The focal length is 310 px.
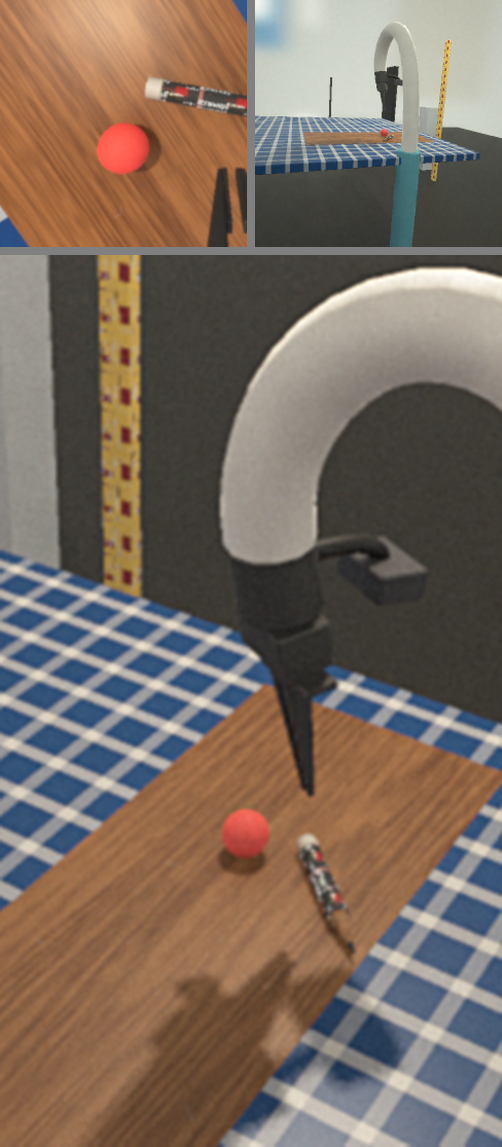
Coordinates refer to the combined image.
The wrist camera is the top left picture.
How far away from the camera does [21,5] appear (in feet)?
0.936

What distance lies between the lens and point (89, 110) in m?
0.288

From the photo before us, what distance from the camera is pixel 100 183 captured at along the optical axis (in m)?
0.298

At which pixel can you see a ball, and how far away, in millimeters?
(123, 149), 246 millimeters

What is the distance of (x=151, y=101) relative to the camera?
27.5cm

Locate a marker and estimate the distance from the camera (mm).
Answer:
(212,98), 244 mm
